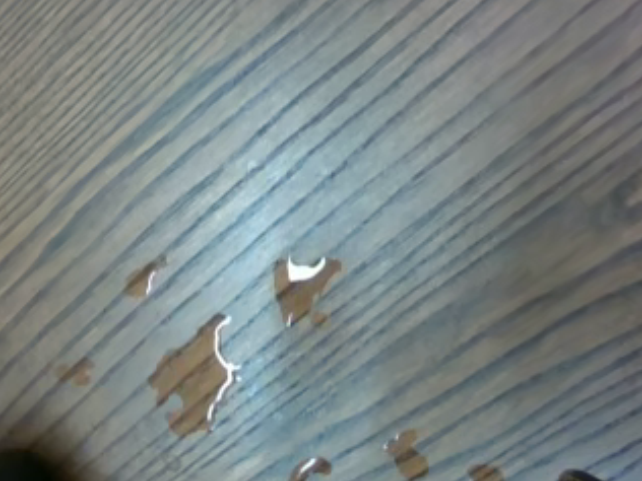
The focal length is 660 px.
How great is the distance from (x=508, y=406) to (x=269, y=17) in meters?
0.154

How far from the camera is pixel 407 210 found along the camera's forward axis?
22.6 cm

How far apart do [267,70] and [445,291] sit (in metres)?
0.097

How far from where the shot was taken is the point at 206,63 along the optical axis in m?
0.233

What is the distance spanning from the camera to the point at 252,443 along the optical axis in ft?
0.771

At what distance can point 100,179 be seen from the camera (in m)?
0.239

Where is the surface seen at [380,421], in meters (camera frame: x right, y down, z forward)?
(0.020, 0.062, 0.229)

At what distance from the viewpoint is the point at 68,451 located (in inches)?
9.62

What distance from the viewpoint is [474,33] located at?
22.2cm

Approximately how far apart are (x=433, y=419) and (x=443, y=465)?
16mm

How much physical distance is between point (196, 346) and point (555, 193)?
13.1 cm

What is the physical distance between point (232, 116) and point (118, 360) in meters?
0.100

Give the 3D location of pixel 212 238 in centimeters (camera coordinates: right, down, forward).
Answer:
(-3.9, -0.1, 23.5)

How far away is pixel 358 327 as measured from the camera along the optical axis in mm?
229

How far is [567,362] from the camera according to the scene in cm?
22.1

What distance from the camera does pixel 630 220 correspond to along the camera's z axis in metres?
0.218

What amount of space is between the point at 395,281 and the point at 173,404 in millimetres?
93

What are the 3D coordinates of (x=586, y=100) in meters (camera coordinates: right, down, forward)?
(0.081, -0.043, 0.219)
